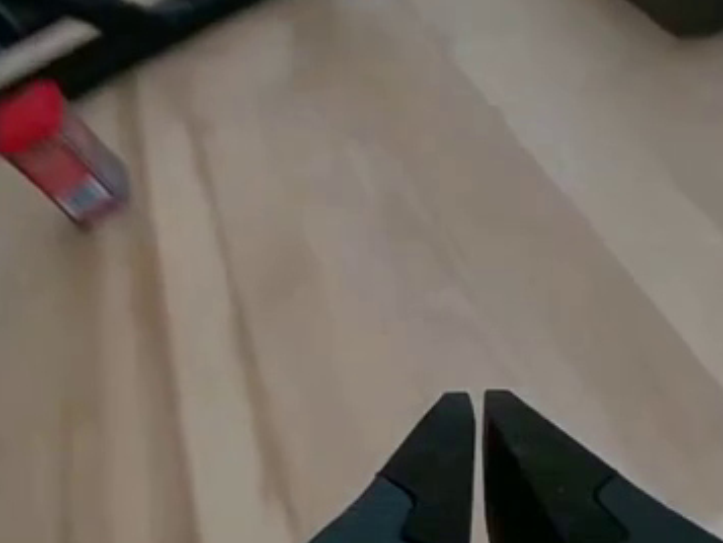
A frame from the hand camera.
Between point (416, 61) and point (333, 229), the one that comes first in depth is point (333, 229).
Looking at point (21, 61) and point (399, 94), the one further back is point (21, 61).
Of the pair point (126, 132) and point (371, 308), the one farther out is point (126, 132).
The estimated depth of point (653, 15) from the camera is 401 mm.
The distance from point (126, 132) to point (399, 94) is 247 mm.
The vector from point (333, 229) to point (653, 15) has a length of 240 mm.
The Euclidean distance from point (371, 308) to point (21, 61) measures 566 mm.
